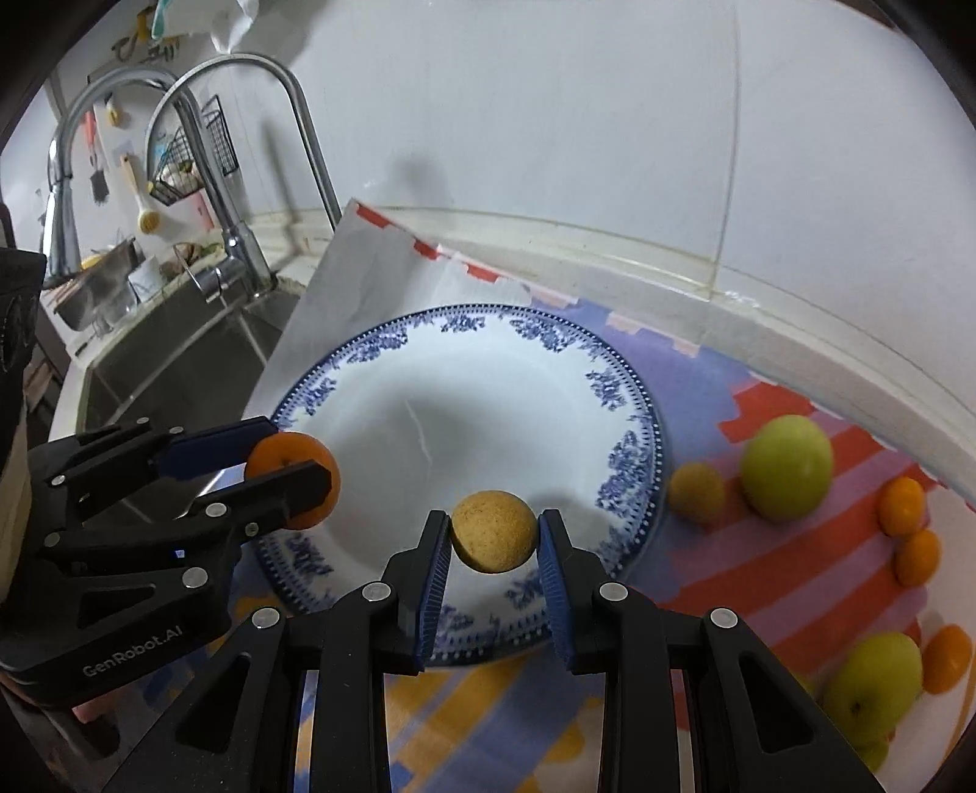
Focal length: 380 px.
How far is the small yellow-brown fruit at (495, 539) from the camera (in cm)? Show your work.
Physical size: about 2.6 cm
Opposite edges: (494, 490), (496, 572)
Size in the image = sqrt((496 - 494)^2 + (572 - 490)^2) = 82 px
Depth = focal length * physical size / size in the image = 380 * 2.6 / 82 = 12.0 cm
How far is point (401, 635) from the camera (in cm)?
6.6
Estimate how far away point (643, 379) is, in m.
0.200
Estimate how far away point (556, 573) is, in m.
0.088
